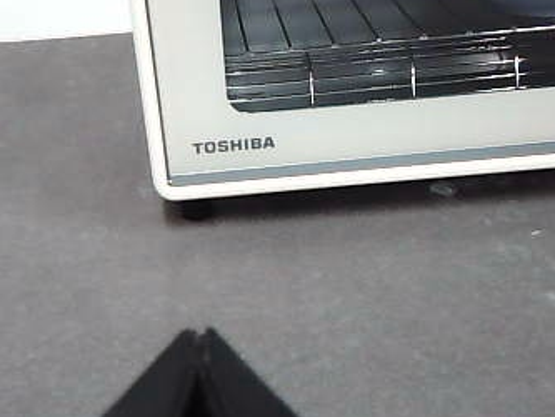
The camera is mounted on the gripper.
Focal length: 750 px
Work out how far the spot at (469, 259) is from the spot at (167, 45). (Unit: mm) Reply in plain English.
Somewhere around 179 mm.
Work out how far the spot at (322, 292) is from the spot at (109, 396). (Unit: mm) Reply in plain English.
Somewhere around 113 mm.
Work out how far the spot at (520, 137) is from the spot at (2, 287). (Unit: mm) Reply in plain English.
Somewhere around 274 mm.
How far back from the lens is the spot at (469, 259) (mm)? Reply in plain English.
384 mm, roughly.
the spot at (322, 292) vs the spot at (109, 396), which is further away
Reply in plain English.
The spot at (322, 292).
